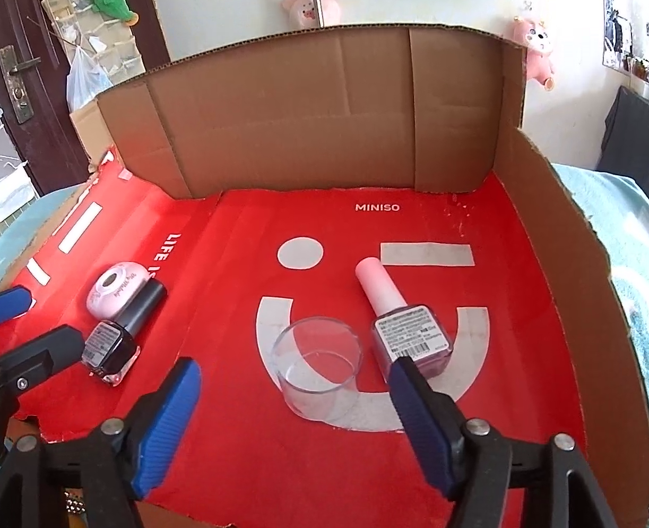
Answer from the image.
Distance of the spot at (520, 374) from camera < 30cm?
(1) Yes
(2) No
(1)
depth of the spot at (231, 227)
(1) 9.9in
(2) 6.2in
(1)
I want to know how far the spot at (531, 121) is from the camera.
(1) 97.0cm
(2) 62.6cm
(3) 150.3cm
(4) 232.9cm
(1)
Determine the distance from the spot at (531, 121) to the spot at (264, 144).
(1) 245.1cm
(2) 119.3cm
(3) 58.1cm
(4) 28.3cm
(2)
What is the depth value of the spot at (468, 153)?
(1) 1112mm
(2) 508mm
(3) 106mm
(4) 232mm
(4)
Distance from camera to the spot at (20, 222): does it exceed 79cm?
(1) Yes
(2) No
(2)
